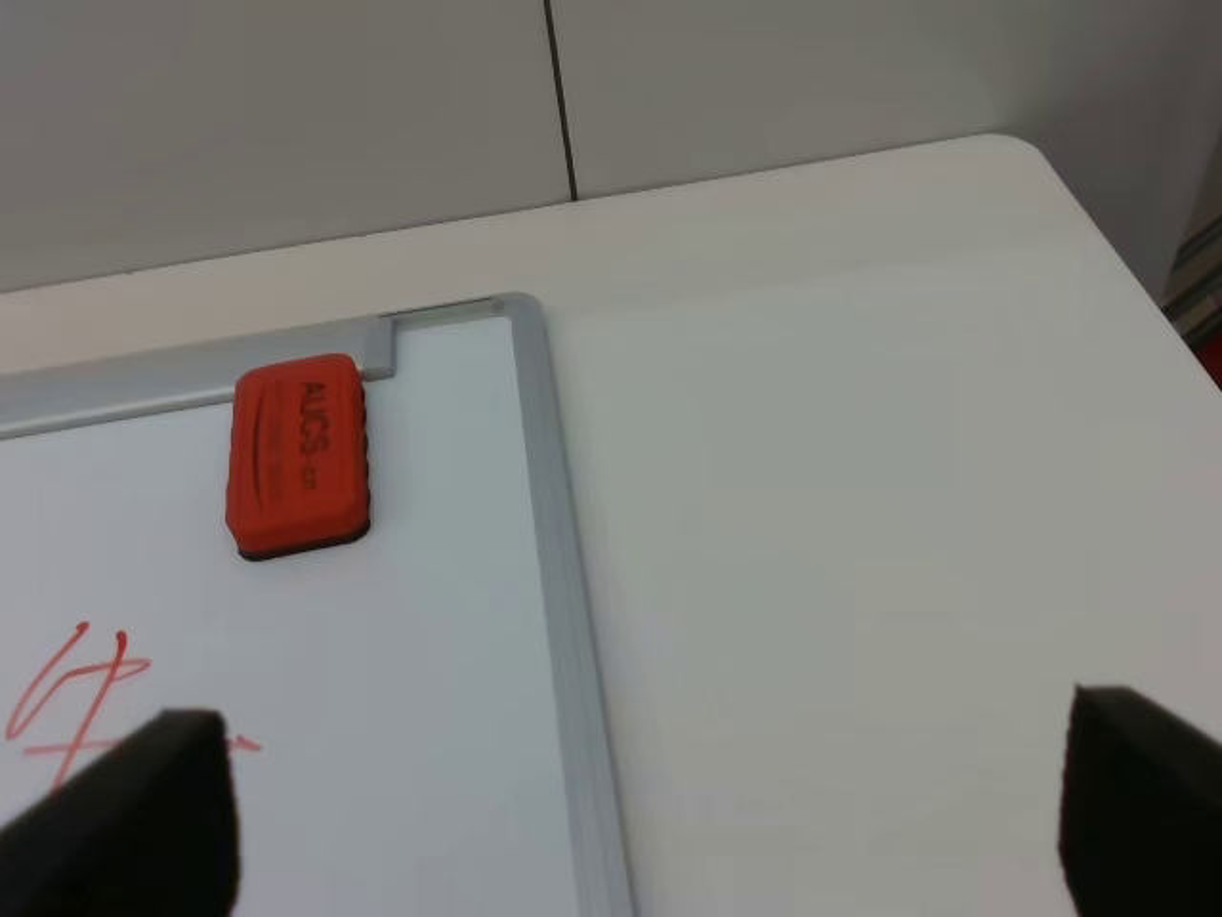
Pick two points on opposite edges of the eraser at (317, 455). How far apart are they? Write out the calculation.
True size ≈ 5.9 cm
Edges: (231, 459), (368, 453)
Apparent size = √((368 - 231)² + (459 - 453)²) = 137 px
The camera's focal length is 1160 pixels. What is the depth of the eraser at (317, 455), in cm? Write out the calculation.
Depth = focal length × true size / apparent size = 1160 × 5.9 / 137 = 50.0 cm
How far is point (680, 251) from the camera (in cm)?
61.5
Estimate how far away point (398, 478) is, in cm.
51.8
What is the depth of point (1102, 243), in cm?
58.9
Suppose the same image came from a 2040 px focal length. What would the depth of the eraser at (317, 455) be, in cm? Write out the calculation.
Depth = focal length × true size / apparent size = 2040 × 5.9 / 137 = 87.9 cm
